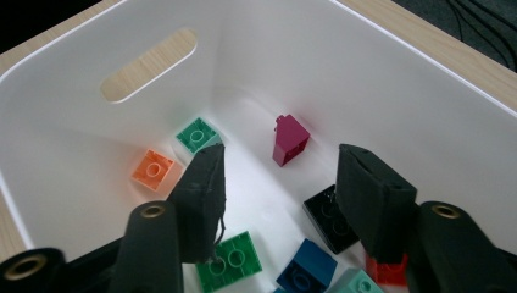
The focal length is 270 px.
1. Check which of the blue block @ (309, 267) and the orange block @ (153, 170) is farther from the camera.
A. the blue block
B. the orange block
B
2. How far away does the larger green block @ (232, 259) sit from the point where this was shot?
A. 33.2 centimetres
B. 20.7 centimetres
B
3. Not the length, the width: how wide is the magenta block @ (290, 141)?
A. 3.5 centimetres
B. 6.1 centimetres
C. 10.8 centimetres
A
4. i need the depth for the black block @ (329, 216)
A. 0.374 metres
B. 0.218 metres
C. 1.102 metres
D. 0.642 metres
B
